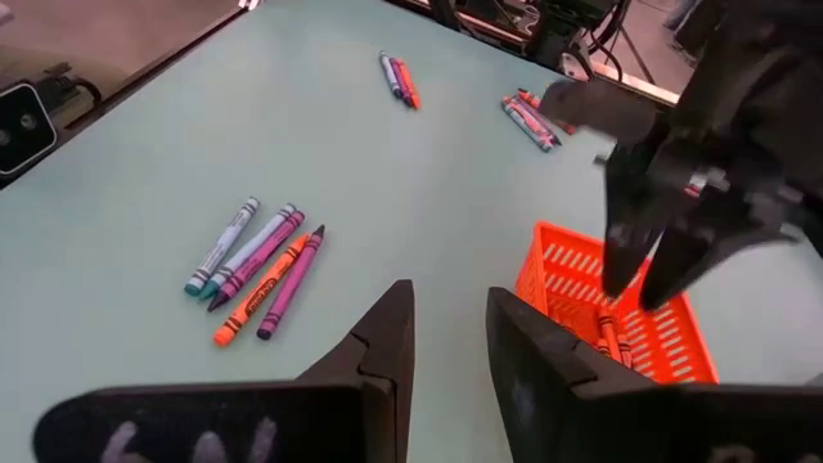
Q: gripper needs to close in on the orange crayon located at <226, 332> — up or down in the frame?
A: down
Q: Moving the orange basket located at <558, 281> toward the orange crayon located at <226, 332>: is that a move to the left or to the right in this view?
A: left
Q: Quick check: is the purple crayon located at <278, 308> left or right of the hand in the frame?
A: left
